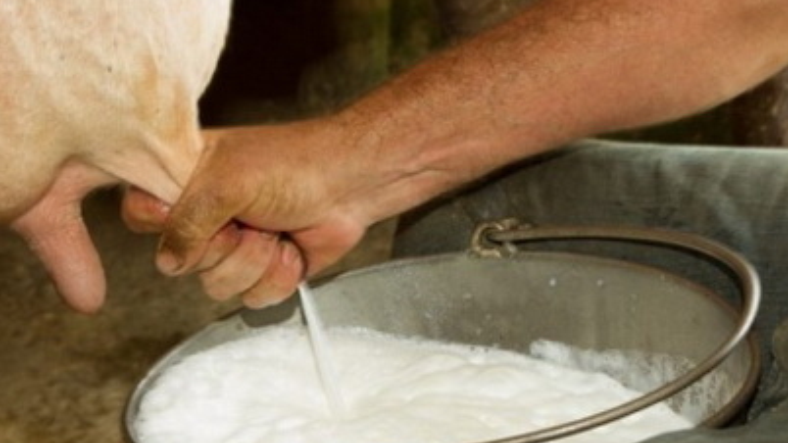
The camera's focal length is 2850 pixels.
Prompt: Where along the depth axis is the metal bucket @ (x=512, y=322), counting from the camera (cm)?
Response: 138.0 centimetres

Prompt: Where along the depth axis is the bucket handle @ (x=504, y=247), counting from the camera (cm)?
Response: 136.7 centimetres

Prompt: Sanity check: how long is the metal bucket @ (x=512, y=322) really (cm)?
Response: 30.3 centimetres

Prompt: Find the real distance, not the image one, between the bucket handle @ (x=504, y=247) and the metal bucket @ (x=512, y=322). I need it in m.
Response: 0.039 metres

